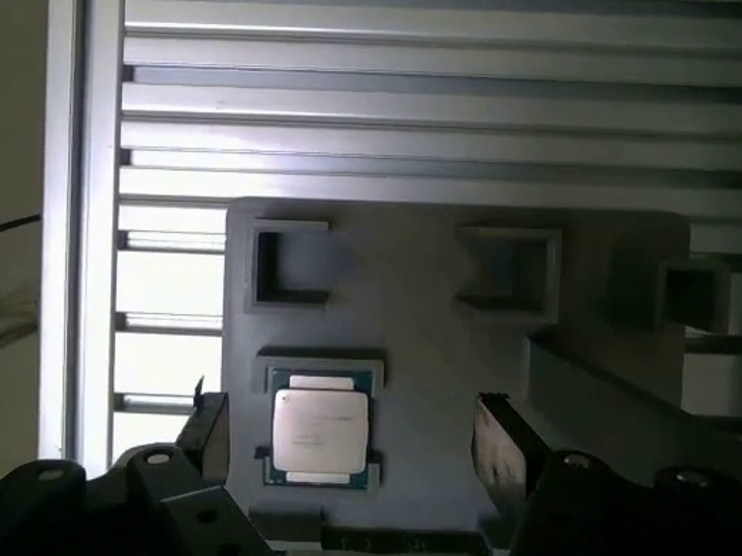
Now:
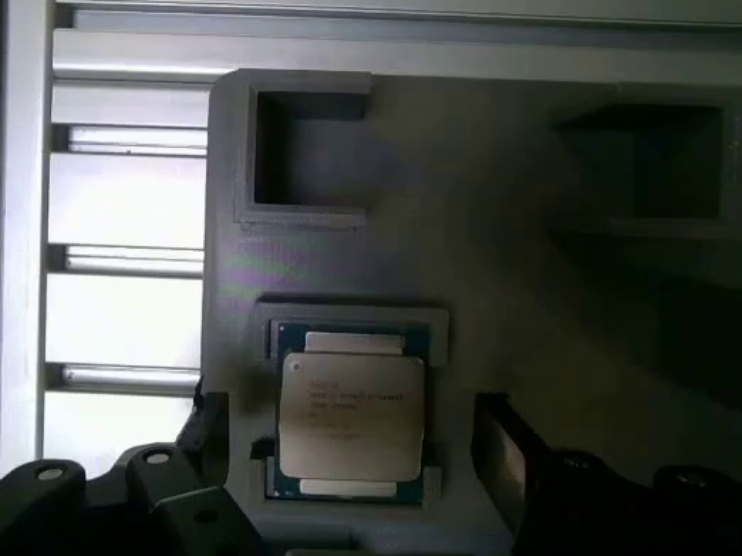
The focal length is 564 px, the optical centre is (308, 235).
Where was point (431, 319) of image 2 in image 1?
[372, 367]
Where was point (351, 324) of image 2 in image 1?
[320, 370]
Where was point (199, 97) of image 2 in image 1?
[220, 213]
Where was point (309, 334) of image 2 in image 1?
[292, 377]
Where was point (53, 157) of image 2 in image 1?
[119, 254]
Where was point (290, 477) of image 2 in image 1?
[280, 470]
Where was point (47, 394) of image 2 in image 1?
[115, 414]
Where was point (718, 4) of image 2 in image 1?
[570, 152]
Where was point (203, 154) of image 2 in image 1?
[222, 250]
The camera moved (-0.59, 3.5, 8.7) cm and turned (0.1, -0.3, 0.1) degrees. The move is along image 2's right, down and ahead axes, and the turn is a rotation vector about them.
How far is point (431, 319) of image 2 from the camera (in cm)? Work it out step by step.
In image 1: (372, 367)
Lens distortion: small
With the camera's turn undone = (372, 367) rotated by (-0.1, 0.3, -0.1) degrees = (375, 368)
Disparity in x = 375 - 431 = -56 px
Pixels from centre = 375 - 308 = 67 px
Depth = (focal length * move right - pixels from centre * move ahead) / disparity = (564 * (-0.59) - 67 * 8.7) / (-56) = (-332.76 - 582.9) / (-56) = -915.66 / (-56) = 16.4 cm
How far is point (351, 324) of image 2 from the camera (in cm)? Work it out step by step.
In image 1: (320, 370)
Lens distortion: small
With the camera's turn undone = (320, 370) rotated by (-0.1, 0.3, -0.1) degrees = (323, 371)
Disparity in y = 371 - 324 = 47 px
Pixels from centre = 371 - 235 = 136 px
Depth = (focal length * move down - pixels from centre * move ahead) / disparity = (564 * 3.5 - 136 * 8.7) / 47 = (1974 - 1183.2) / 47 = 790.8 / 47 = 16.8 cm
